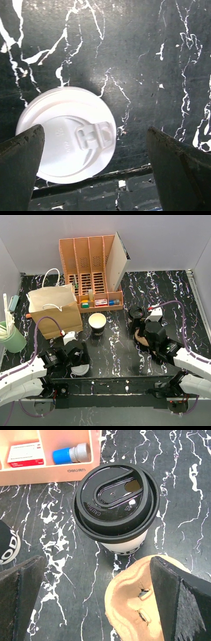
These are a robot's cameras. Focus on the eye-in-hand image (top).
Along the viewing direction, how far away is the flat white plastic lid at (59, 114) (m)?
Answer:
0.154
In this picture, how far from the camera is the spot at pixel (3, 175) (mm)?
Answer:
83
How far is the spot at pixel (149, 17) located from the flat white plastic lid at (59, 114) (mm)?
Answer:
119
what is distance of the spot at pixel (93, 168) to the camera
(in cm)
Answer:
18.0
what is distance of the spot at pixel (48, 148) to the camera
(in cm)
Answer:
16.3
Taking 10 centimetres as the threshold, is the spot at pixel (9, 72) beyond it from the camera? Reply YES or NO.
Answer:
YES.
